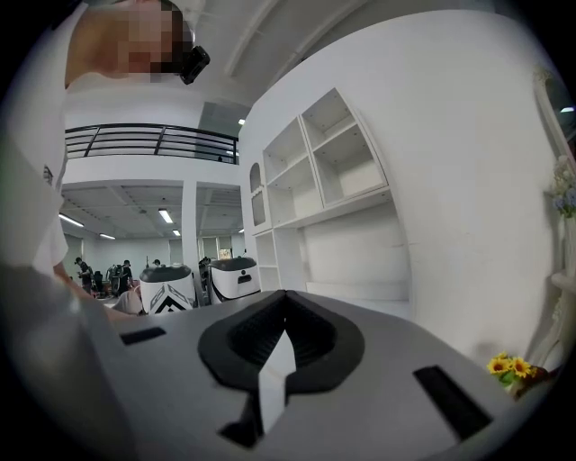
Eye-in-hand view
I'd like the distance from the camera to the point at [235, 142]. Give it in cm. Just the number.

268.2

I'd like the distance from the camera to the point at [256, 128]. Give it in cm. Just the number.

182.7

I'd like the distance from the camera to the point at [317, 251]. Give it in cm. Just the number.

98.2

